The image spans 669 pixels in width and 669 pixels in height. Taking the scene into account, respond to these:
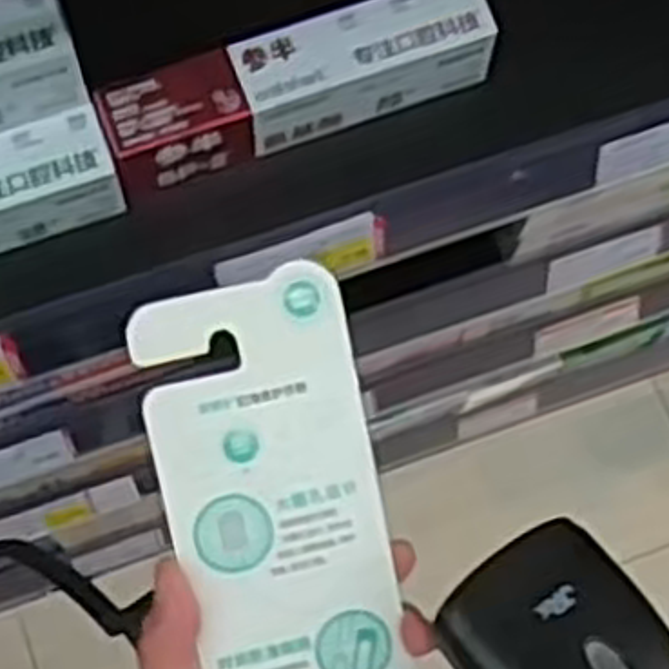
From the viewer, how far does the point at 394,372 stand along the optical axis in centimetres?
109.8

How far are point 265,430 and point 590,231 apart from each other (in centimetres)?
55.4

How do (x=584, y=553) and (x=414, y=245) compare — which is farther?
(x=414, y=245)

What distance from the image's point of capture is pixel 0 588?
134.4 cm

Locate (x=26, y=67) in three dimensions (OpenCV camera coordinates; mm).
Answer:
(-158, -136, 662)

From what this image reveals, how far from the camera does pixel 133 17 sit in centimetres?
79.5

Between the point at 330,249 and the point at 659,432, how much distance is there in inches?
34.47

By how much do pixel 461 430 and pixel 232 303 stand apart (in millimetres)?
994

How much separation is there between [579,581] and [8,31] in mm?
420

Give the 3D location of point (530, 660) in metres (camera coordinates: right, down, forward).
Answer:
(0.061, 0.101, 0.390)

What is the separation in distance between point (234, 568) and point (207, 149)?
0.364 m

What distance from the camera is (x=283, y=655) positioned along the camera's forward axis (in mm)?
418

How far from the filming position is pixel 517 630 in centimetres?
39.3

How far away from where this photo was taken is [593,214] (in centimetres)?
90.2

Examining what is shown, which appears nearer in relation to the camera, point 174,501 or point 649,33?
point 174,501

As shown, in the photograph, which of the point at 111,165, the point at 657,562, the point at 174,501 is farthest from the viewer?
the point at 657,562

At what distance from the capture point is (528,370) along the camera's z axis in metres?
1.272

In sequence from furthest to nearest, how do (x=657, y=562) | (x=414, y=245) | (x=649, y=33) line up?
1. (x=657, y=562)
2. (x=649, y=33)
3. (x=414, y=245)

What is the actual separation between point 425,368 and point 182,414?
0.720 m

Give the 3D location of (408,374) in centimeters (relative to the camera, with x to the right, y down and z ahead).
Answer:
(6.5, 3.5, 111.0)

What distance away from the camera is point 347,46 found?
723 millimetres

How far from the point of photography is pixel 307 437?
414 millimetres

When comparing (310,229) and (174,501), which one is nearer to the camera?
(174,501)
